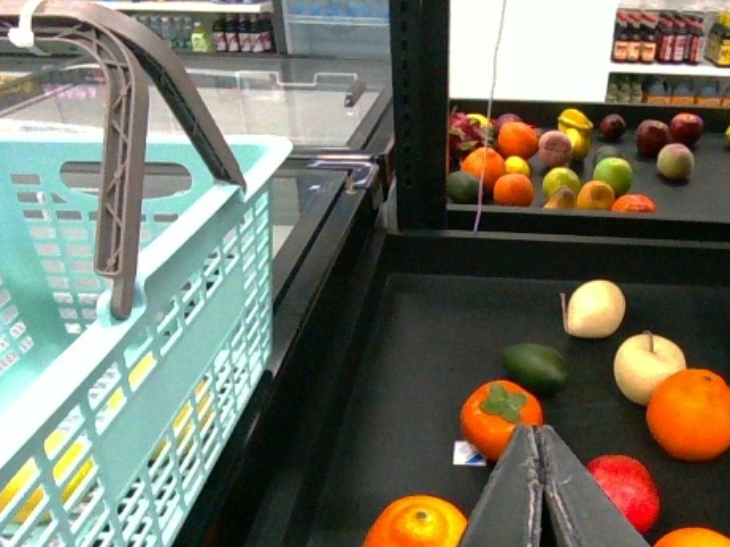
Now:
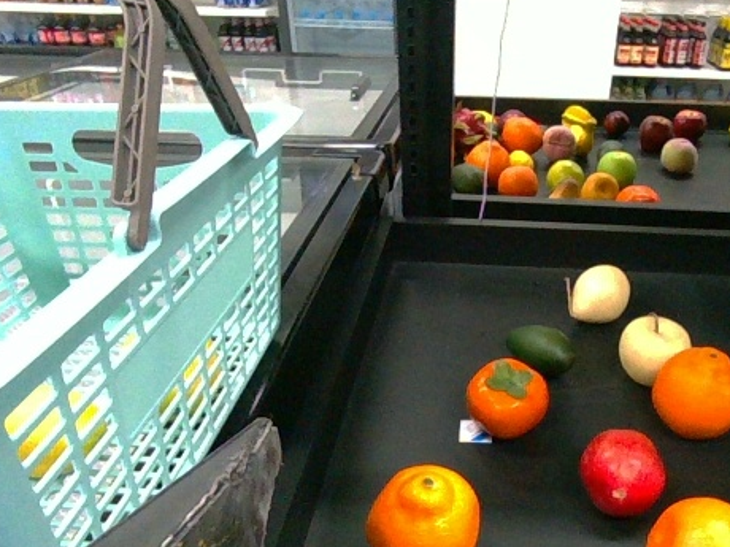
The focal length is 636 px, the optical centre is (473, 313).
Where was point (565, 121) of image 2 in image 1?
[561, 125]
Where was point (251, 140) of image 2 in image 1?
[239, 185]
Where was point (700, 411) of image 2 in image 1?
[695, 435]
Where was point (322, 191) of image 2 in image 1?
[318, 201]
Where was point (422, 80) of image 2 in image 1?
[417, 92]
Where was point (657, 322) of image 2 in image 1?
[652, 341]
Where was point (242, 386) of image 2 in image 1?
[233, 422]
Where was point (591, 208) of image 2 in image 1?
[586, 219]
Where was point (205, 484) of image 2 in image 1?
on the gripper
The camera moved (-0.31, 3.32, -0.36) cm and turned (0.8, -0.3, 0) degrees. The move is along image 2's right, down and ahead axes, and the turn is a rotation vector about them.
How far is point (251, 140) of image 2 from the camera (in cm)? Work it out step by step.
Same point in image 1: (239, 185)
Lens distortion: small
Corrected for the turn = (239, 185) rotated by (-0.8, 0.3, 0) degrees = (243, 194)
Shift in y = 194 - 140 = 54 px
Pixels from centre = 194 - 313 = -119 px
Depth = (focal length * move down - pixels from centre * move ahead) / shift = (636 * 3.32 - (-119) * (-0.36)) / 54 = (2111.52 - 42.84) / 54 = 2068.68 / 54 = 38.3 cm
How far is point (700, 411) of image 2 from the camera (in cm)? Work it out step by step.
Same point in image 1: (695, 435)
Lens distortion: small
Corrected for the turn = (695, 435) rotated by (-0.8, 0.3, 0) degrees = (699, 444)
Shift in y = 444 - 411 = 33 px
Pixels from centre = 444 - 313 = 131 px
Depth = (focal length * move down - pixels from centre * move ahead) / shift = (636 * 3.32 - 131 * (-0.36)) / 33 = (2111.52 - (-47.16)) / 33 = 2158.68 / 33 = 65.4 cm
